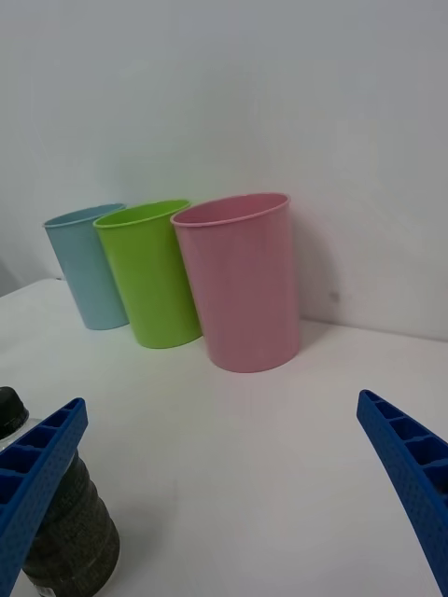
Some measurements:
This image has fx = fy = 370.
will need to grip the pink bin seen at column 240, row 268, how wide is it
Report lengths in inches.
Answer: 5.6 inches
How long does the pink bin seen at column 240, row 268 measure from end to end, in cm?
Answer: Roughly 26.6 centimeters at its longest.
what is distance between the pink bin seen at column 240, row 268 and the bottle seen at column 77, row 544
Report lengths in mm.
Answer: I get 318 millimeters.
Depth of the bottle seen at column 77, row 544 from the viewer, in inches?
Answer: The camera is 10.6 inches from the bottle seen at column 77, row 544.
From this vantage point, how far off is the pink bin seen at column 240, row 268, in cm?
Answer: Roughly 45.6 centimeters from the viewpoint.
